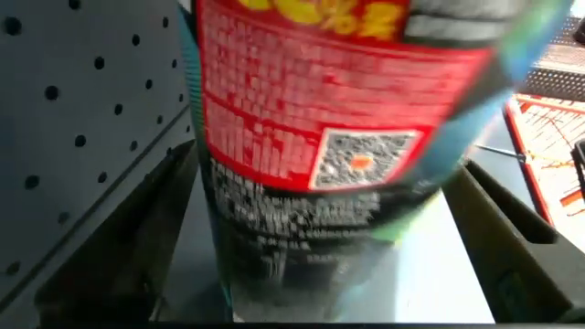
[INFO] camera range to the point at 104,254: 0.070 metres
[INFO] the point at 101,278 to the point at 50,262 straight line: 0.090 metres
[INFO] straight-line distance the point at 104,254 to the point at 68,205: 0.076 metres
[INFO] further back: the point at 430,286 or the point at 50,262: the point at 430,286
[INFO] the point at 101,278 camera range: 0.065 metres
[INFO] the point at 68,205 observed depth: 0.127 metres
